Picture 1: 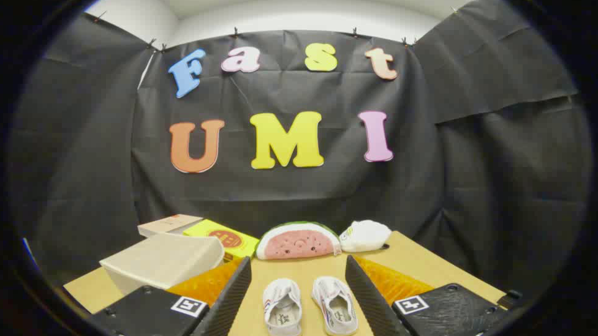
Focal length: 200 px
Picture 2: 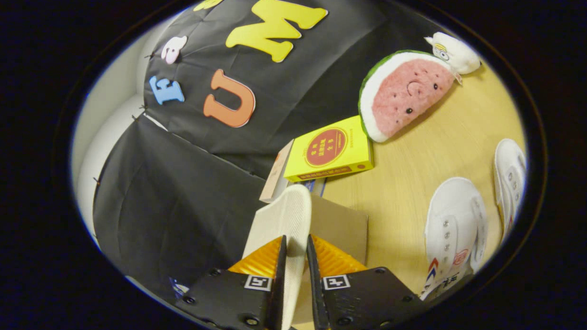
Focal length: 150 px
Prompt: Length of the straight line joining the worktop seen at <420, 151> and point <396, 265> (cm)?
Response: 24.2

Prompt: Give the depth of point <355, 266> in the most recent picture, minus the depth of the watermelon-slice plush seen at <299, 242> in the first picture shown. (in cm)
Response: -53.6

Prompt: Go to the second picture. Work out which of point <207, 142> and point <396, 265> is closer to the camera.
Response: point <396, 265>

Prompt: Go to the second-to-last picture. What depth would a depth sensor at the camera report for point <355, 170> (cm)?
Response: 95.3

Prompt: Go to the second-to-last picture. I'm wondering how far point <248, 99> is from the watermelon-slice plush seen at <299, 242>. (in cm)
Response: 82.4

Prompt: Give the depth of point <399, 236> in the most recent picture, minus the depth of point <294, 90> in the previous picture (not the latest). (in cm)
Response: -78.3

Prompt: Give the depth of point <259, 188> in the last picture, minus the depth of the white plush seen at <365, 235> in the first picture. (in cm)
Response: 39.7

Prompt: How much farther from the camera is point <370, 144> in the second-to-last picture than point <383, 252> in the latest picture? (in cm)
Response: 77.9

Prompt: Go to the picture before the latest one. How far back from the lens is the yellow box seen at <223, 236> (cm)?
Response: 63.4

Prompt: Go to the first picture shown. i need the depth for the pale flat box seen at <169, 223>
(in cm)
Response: 64.5

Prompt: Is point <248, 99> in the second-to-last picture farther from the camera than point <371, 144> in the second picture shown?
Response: yep

